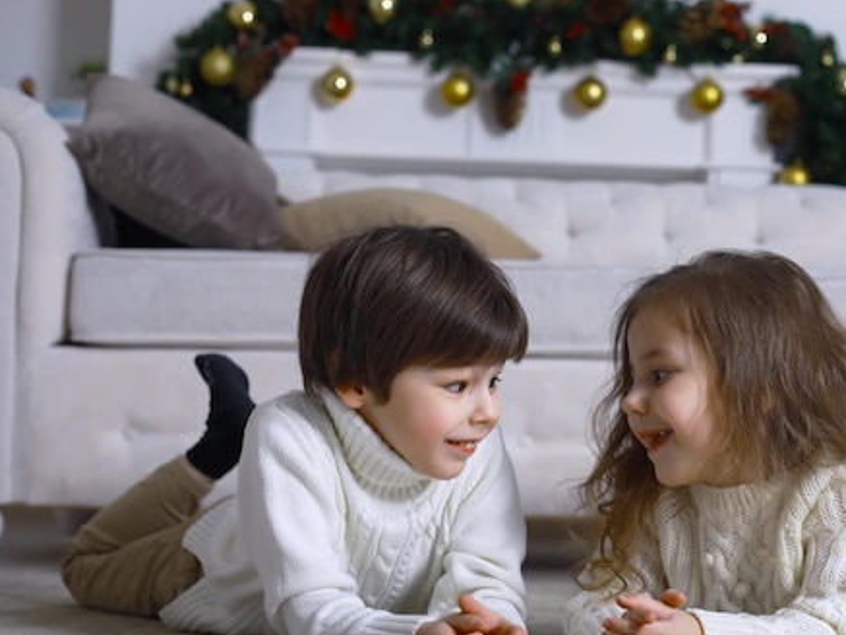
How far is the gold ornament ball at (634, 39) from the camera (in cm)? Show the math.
Edge pixels: (634, 17), (634, 56)
Real span ~ 11.2 cm
Apparent span = 56 - 17 = 39 px
Focal length ~ 1450 px
Depth = focal length * real span / apparent span = 1450 * 11.2 / 39 = 416.4 cm
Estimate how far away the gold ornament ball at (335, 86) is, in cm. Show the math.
Edge pixels: (322, 99), (350, 74)
Real span ~ 10.6 cm
Apparent span = sqrt((350 - 322)**2 + (99 - 74)**2) = 38 px
Depth = focal length * real span / apparent span = 1450 * 10.6 / 38 = 404.5 cm
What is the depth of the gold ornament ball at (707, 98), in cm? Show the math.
Edge pixels: (718, 84), (694, 108)
Real span ~ 9.9 cm
Apparent span = sqrt((718 - 694)**2 + (108 - 84)**2) = 34 px
Depth = focal length * real span / apparent span = 1450 * 9.9 / 34 = 422.2 cm
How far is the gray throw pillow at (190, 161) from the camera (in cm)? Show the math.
Edge pixels: (72, 132), (284, 247)
Real span ~ 38.5 cm
Apparent span = sqrt((284 - 72)**2 + (247 - 132)**2) = 241 px
Depth = focal length * real span / apparent span = 1450 * 38.5 / 241 = 231.6 cm
